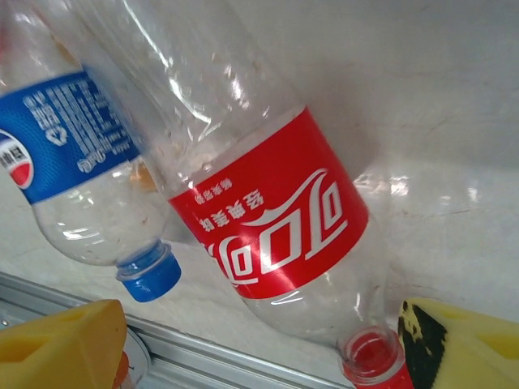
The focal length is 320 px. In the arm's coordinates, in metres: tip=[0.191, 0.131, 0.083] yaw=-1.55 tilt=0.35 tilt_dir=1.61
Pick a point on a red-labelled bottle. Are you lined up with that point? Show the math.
Red-labelled bottle: pixel (268, 215)
Where the gripper would land: (274, 285)
Gap right in the image ≈ -0.004 m
Gap up in the image ≈ 0.024 m
Image right, in the arm's axes = (cos(yaw), sin(yaw)) = (cos(-1.55), sin(-1.55)) = (0.021, -1.000)
Image up, in the arm's axes = (-sin(yaw), cos(yaw)) = (1.000, 0.021)
Move = gap right * image right + gap up * image up = -0.004 * (0.021, -1.000) + 0.024 * (1.000, 0.021) = (0.024, 0.005) m
Goal = tip + move = (0.191, 0.131) + (0.024, 0.005) = (0.215, 0.136) m
Length of the move = sqrt(0.024^2 + 0.005^2) = 0.025 m
Lined up (within 0.02 m)? 0.025 >= 0.02, so no
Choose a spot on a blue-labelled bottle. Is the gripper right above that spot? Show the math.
Blue-labelled bottle: pixel (57, 137)
Where the gripper would land: (274, 285)
Gap right in the image ≈ -0.093 m
Gap up in the image ≈ 0.039 m
Image right, in the arm's axes = (cos(yaw), sin(yaw)) = (cos(-1.55), sin(-1.55)) = (0.021, -1.000)
Image up, in the arm's axes = (-sin(yaw), cos(yaw)) = (1.000, 0.021)
Move = gap right * image right + gap up * image up = -0.093 * (0.021, -1.000) + 0.039 * (1.000, 0.021) = (0.037, 0.094) m
Goal = tip + move = (0.191, 0.131) + (0.037, 0.094) = (0.228, 0.225) m
Length of the move = sqrt(0.037^2 + 0.094^2) = 0.101 m
Lined up (within 0.02 m)? 0.101 >= 0.02, so no
